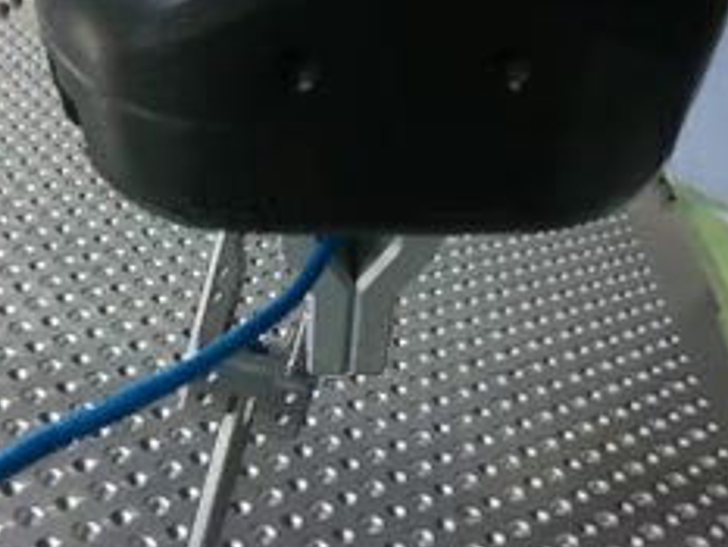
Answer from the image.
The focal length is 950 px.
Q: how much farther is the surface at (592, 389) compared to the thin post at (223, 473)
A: by 24.7 cm
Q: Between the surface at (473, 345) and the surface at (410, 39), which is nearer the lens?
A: That's the surface at (410, 39).
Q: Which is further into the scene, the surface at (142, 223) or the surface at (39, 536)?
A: It's the surface at (142, 223).
